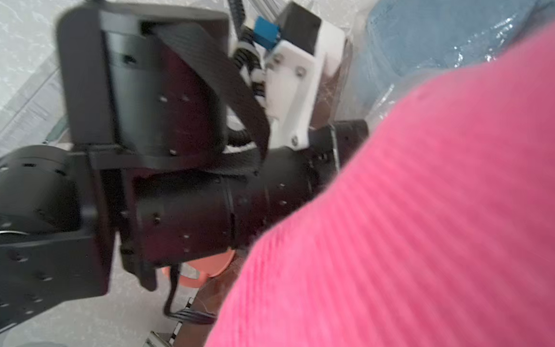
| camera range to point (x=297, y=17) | 21.8cm |
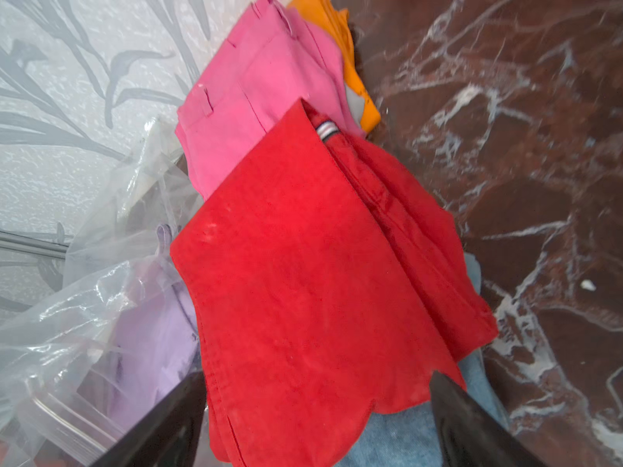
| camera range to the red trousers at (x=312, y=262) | 22.2cm |
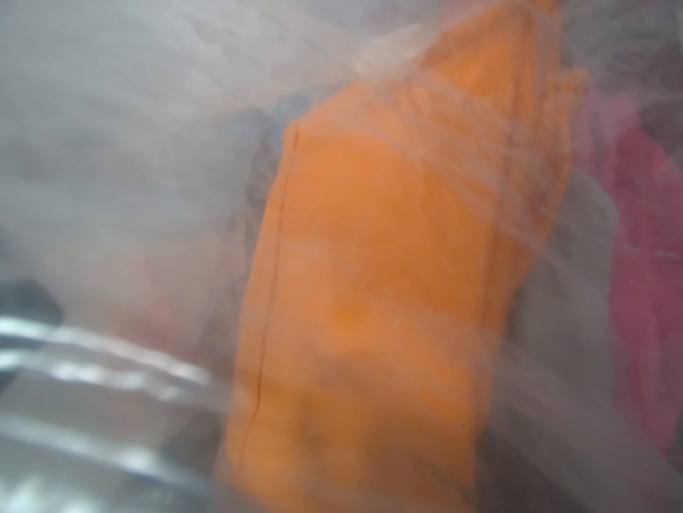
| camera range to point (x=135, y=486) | 14.7cm |
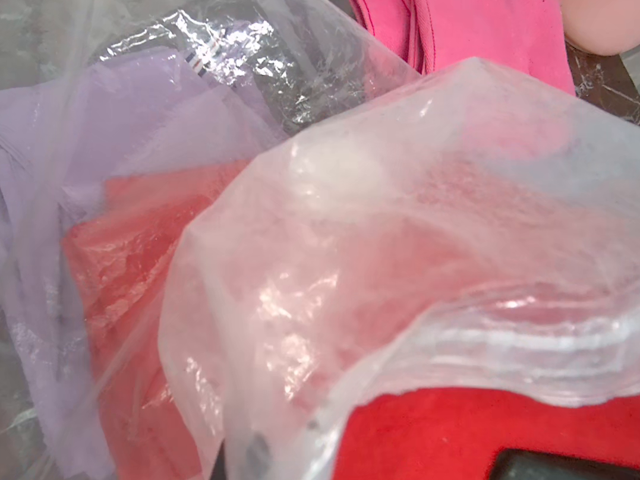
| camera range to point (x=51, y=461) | 21.6cm |
